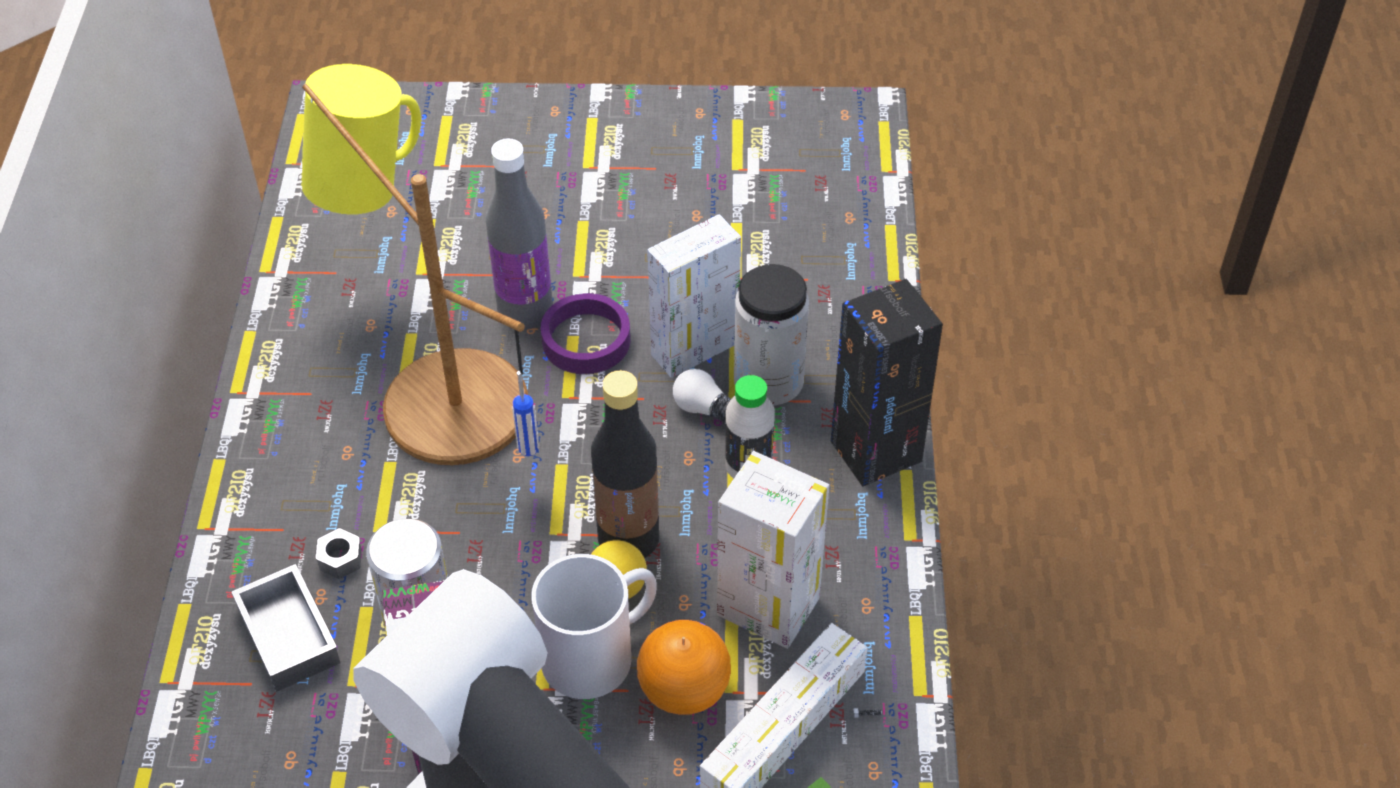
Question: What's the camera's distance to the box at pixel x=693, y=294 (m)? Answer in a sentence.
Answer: It's roughly 1.8 metres from the lens.

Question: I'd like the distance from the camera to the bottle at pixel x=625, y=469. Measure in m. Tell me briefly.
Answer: 1.6 metres, roughly.

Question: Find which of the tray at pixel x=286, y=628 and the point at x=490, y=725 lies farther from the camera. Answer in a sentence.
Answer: That's the tray at pixel x=286, y=628.

